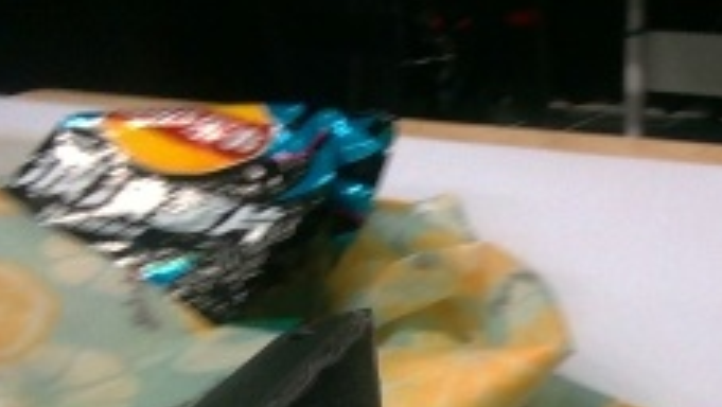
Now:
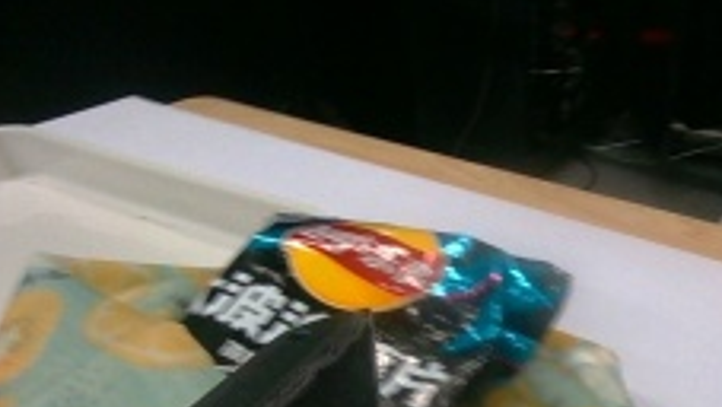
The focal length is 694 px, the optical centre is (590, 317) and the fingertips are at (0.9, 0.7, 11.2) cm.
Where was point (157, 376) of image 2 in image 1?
out of view
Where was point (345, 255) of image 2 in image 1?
[165, 129]
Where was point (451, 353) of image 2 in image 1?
[285, 199]
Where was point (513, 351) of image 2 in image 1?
[351, 197]
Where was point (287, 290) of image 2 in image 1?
[107, 161]
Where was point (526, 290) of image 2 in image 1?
[356, 138]
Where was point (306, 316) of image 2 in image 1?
[131, 180]
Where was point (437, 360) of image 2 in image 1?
[272, 206]
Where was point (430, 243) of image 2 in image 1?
[258, 113]
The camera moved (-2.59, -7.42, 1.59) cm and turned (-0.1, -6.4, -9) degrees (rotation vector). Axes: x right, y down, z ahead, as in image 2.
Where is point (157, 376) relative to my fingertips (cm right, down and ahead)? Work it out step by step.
In image 1: out of view, so can't triangulate
Depth by eye ≈ 20.9 cm
Right of the camera ≈ -13.2 cm
Down from the camera ≈ 1.8 cm
Offset = (right, down, depth) − fingertips = (-13.2, 1.8, 20.9) − (0.9, 0.7, 11.2) = (-14.1, 1.1, 9.7) cm
Between the fingers? no
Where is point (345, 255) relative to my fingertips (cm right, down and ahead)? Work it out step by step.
In image 1: (165, 129)
Lens distortion: small
Without the rotation = (165, 129) rotated by (0.1, 6.4, 9) degrees = (297, 84)
Parallax in y = 84 − 255 = -171 px
Pixels from centre = 84 − 317 = -233 px
Depth = (focal length × move down − pixels from centre × move ahead) / parallax = (694 × (-7.42) − (-233) × 1.59) / (-171) = (-5149.48 − (-370.47)) / (-171) = -4779.01 / (-171) = 27.9 cm
Right of the camera = (x − centre x) × depth / focal length = (345 − 590) × 27.9 / 694 = -9.8 cm
Down from the camera = (y − centre y) × depth / focal length = (255 − 317) × 27.9 / 694 = -2.5 cm
Offset = (right, down, depth) − fingertips = (-9.8, -2.5, 27.9) − (0.9, 0.7, 11.2) = (-10.7, -3.2, 16.7) cm
Between the fingers? no
